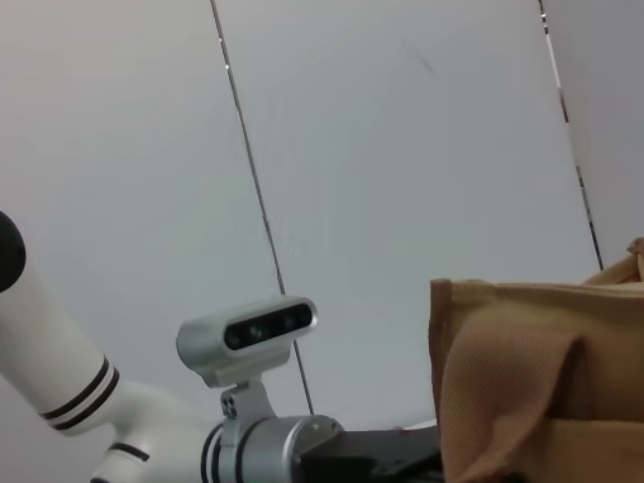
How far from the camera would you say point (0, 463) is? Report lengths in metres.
It's 0.890 m away.
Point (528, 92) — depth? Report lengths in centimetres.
The depth is 102.5 cm.
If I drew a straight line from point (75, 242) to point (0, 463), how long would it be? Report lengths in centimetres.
My estimate is 26.8 cm.
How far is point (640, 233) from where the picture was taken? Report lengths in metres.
0.966 m.
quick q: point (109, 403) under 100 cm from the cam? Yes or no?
yes
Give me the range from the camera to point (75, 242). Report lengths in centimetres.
89.7 cm.
